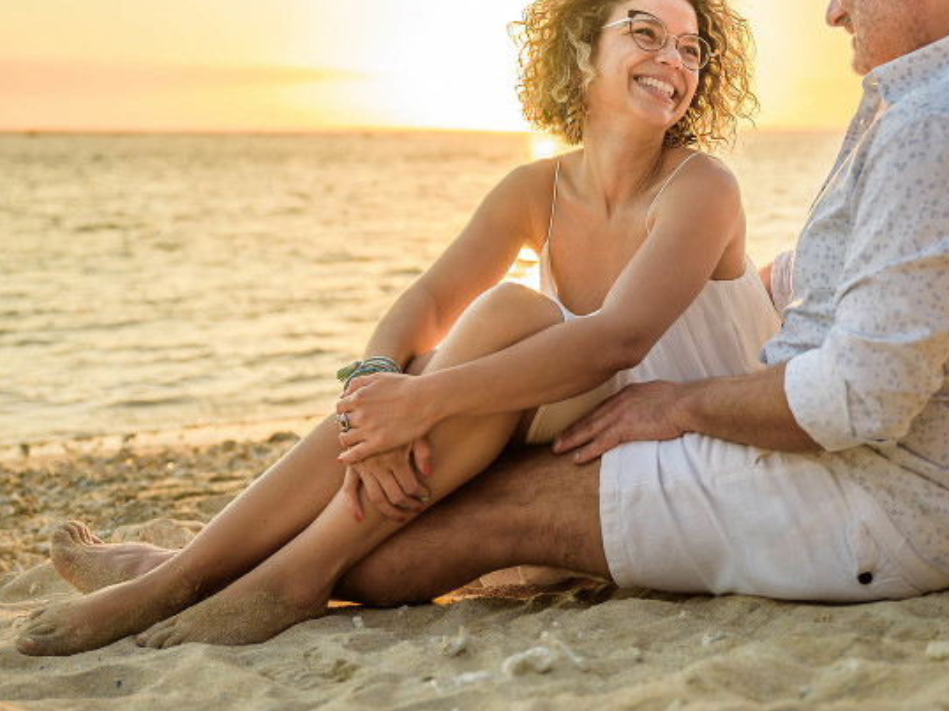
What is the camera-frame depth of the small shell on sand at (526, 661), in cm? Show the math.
Opposite edges: (503, 664), (557, 659)
True size across the view ≈ 12.2 cm
Apparent size = √((557 − 503)² + (664 − 659)²) = 54 px
Focal length ≈ 1210 px
Depth = focal length × true size ÷ apparent size = 1210 × 12.2 ÷ 54 = 273.4 cm
